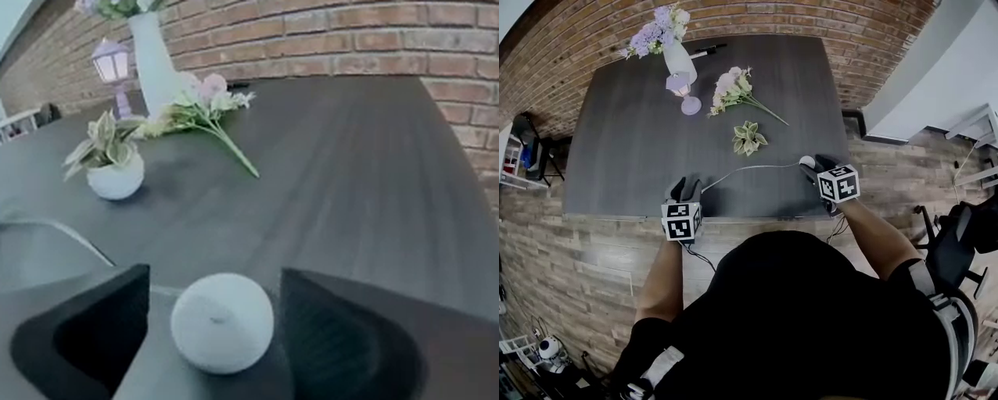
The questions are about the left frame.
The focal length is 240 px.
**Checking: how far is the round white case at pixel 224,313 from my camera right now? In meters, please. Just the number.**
0.109

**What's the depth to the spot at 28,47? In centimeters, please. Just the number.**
120.9

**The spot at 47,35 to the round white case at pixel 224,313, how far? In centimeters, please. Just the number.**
190.4

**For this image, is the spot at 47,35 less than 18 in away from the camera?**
no

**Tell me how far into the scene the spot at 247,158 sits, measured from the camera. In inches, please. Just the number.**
10.9

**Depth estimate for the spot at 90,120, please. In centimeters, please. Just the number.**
60.3

